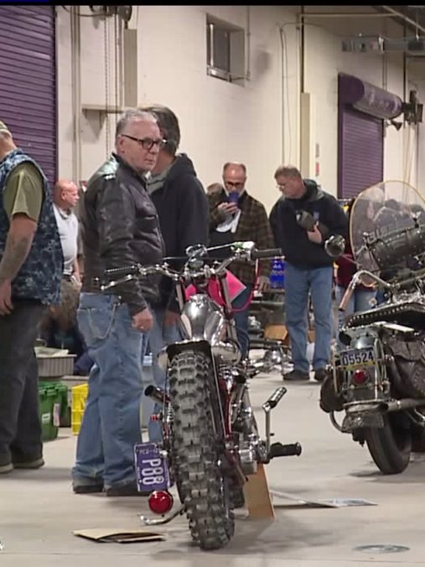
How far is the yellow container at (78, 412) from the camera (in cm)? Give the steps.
Endpoints: (79, 384), (77, 435)
Actual span ~ 27.7 cm
Apparent span = sqrt((79 - 77)**2 + (435 - 384)**2) = 51 px
Focal length ~ 2510 px
Distance from the camera = focal length * actual span / apparent span = 2510 * 27.7 / 51 = 1363.3 cm
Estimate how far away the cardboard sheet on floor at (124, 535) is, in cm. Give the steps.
Endpoints: (74, 535), (164, 537)
Actual span ~ 30.7 cm
Apparent span = sqrt((164 - 74)**2 + (537 - 535)**2) = 90 px
Distance from the camera = focal length * actual span / apparent span = 2510 * 30.7 / 90 = 856.2 cm
